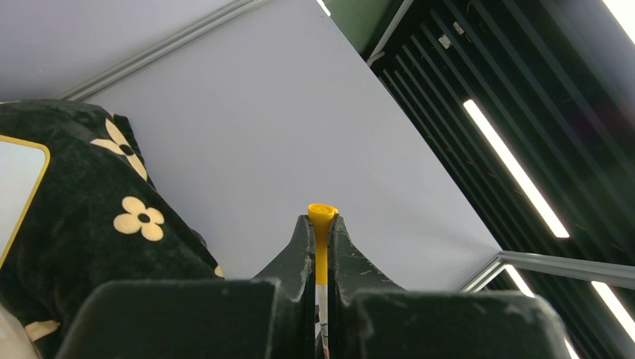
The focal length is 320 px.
what's the real distance pixel (610, 308) to pixel (505, 60)
I need it in m. The distance of pixel (610, 308) from pixel (505, 60) is about 1.91 metres.
What's the camera depth reading for pixel (537, 162) in m? Measured from the camera, pixel (537, 162) is 2.07 metres away.
Is pixel (505, 60) farther from the camera than pixel (610, 308), or is it the other way around? Between pixel (505, 60) and pixel (610, 308), the more distant from the lens is pixel (610, 308).
Please compare pixel (426, 16) and pixel (244, 109) and say which is nearer to the camera. Looking at pixel (426, 16) and pixel (244, 109), the camera sits closer to pixel (244, 109).
Checking: how far is pixel (426, 16) from pixel (333, 176) in m? Measured in 3D, the distance from pixel (426, 16) to pixel (333, 176) is 1.76 metres.
